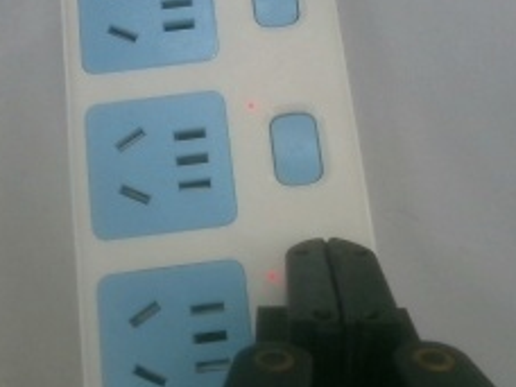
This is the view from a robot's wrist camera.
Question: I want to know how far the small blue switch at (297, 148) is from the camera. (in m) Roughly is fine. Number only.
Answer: 0.12

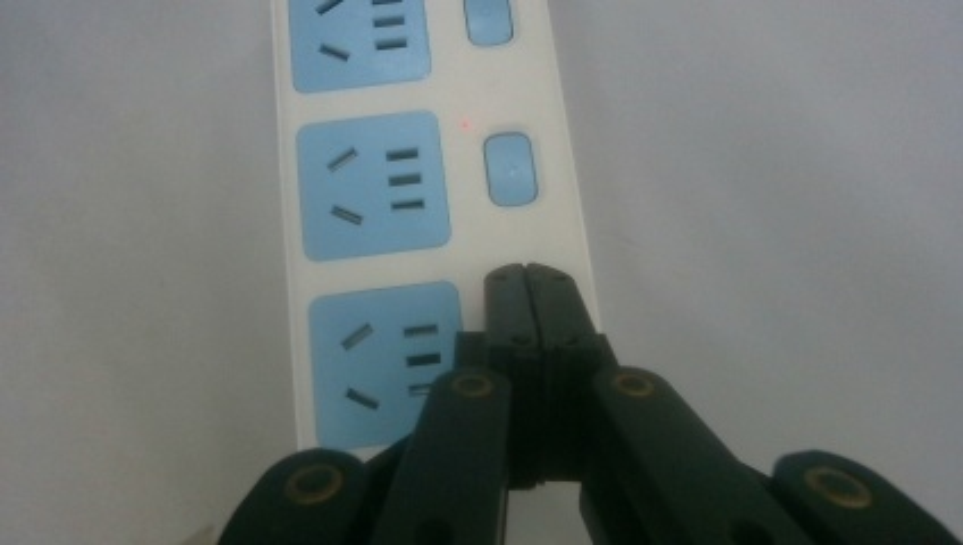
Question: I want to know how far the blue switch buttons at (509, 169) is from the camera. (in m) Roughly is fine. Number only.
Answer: 0.12

